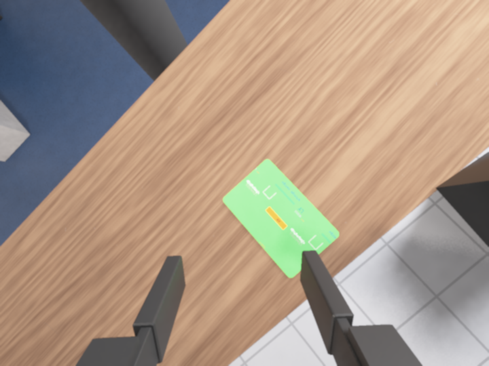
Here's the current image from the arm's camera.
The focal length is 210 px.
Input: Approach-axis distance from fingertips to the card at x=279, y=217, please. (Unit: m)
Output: 0.068
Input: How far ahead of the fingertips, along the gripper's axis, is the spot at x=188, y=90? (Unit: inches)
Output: 5.1
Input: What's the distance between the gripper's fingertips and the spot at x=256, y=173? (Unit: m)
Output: 0.092
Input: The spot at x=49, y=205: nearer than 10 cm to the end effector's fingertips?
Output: no
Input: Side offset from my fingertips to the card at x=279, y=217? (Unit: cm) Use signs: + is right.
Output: +3.2
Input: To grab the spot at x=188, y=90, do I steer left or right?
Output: left
